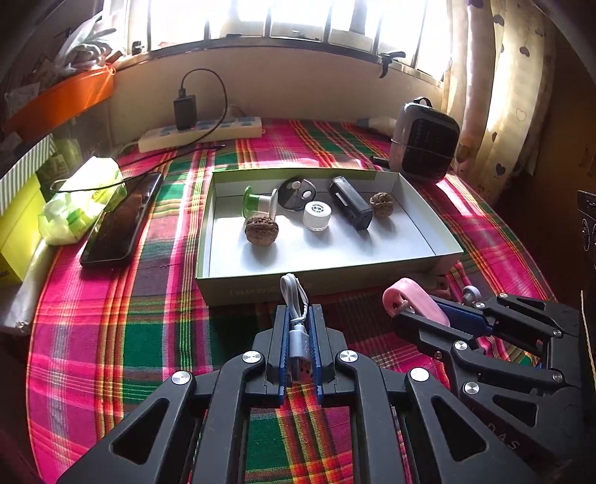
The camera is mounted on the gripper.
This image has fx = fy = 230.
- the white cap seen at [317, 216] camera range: 21.8 centimeters.
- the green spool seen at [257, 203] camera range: 21.5 centimeters.
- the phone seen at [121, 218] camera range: 21.3 centimeters.
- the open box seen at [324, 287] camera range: 17.1 centimeters.
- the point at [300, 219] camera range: 23.9 centimeters.
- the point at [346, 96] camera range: 47.8 centimeters.
